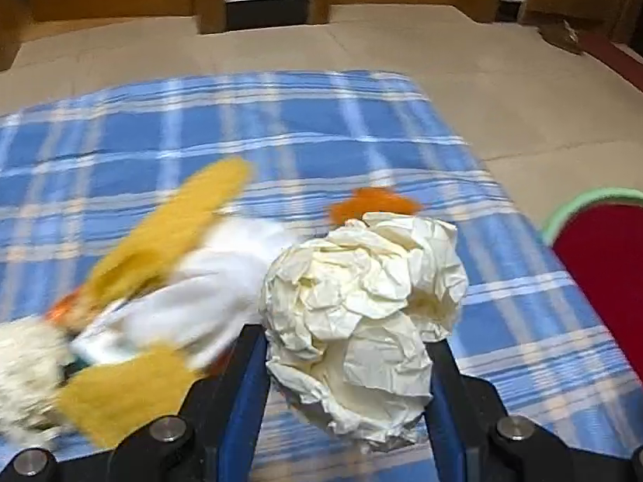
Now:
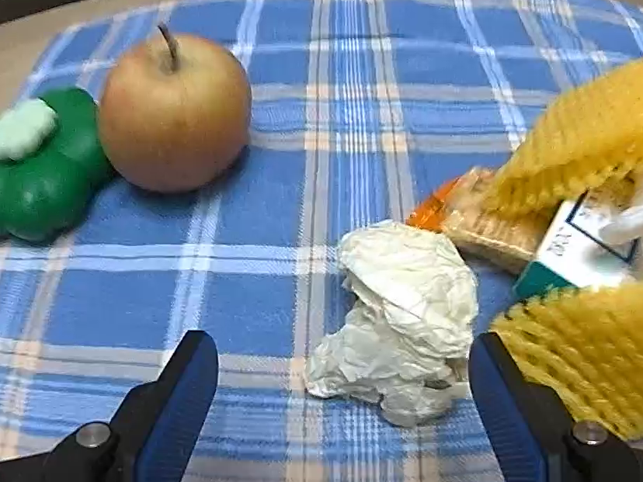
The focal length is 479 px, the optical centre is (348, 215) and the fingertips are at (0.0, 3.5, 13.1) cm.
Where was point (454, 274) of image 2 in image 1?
[44, 354]
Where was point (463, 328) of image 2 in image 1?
[44, 391]
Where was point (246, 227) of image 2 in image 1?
out of view
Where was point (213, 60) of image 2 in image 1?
out of view
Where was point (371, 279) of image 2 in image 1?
out of view
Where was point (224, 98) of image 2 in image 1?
out of view
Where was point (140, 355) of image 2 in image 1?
out of view
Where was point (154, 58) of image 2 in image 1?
out of view
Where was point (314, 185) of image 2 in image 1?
[8, 289]
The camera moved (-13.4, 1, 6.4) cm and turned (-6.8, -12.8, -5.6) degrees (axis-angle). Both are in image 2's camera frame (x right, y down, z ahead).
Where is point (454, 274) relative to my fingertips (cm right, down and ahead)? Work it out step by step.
Same point in image 1: (44, 354)
Lens distortion: too large to triangulate
Depth by eye ≈ 14.7 cm
Right of the camera = (x - centre x) * depth / focal length = (454 - 348) * 14.7 / 479 = 3.3 cm
Down from the camera = (y - centre y) * depth / focal length = (274 - 215) * 14.7 / 479 = 1.8 cm
Offset = (right, down, depth) - fingertips = (3.3, 1.8, 14.7) - (0.0, 3.5, 13.1) = (3.3, -1.7, 1.6) cm
Would closing now pinch that exact spot? no
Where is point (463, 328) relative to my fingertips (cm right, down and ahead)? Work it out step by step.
Same point in image 1: (44, 391)
Lens distortion: too large to triangulate
Depth by eye ≈ 13.6 cm
Right of the camera ≈ 3.4 cm
Down from the camera ≈ 3.3 cm
Offset = (right, down, depth) - fingertips = (3.4, 3.3, 13.6) - (0.0, 3.5, 13.1) = (3.4, -0.2, 0.5) cm
Would closing now pinch that exact spot? maybe
